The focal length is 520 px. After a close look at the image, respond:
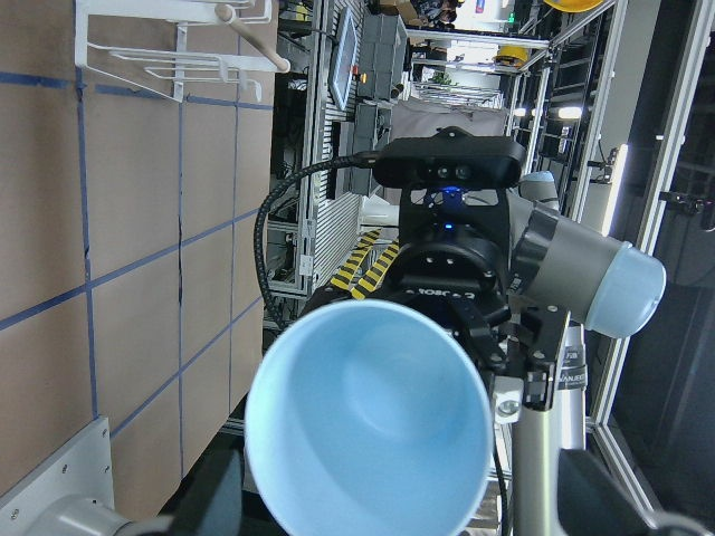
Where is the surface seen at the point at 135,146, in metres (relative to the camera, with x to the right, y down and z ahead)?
(-0.312, -0.167, 0.713)

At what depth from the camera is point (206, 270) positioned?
99.9cm

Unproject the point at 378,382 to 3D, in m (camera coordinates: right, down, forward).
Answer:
(0.007, 0.048, 0.216)

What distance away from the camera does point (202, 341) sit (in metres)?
1.034

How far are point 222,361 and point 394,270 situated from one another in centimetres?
94.0

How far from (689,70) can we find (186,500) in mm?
1316

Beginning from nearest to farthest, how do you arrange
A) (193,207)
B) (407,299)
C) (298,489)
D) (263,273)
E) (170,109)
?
(298,489)
(407,299)
(263,273)
(170,109)
(193,207)

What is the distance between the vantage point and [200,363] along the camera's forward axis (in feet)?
3.403

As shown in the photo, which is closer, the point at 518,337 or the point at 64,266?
the point at 518,337

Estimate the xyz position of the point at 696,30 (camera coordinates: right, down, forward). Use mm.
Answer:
(699, -495, 1072)

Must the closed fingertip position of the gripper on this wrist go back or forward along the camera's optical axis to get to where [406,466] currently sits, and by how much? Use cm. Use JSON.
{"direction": "forward", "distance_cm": 3.9}

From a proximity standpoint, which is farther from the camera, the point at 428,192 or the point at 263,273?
the point at 263,273

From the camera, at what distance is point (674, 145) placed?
1145mm

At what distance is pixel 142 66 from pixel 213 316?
0.525m

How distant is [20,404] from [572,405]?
1.931ft

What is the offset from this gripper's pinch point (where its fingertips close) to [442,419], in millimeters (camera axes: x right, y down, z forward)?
(20, 1, 41)

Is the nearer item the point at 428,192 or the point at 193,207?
the point at 428,192

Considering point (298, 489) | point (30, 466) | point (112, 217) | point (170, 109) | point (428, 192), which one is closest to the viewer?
point (298, 489)

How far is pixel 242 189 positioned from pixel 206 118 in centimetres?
24.3

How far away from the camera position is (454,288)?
0.290 m

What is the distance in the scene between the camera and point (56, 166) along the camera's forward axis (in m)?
0.568

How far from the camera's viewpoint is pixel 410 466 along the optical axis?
19.9 cm

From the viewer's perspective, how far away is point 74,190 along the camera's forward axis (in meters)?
0.602

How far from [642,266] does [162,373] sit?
763 millimetres

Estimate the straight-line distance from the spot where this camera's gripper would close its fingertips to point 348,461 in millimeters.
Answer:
46

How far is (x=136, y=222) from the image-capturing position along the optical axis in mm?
742

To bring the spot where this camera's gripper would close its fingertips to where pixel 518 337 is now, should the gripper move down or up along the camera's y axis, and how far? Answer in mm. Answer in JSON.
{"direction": "up", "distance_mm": 23}
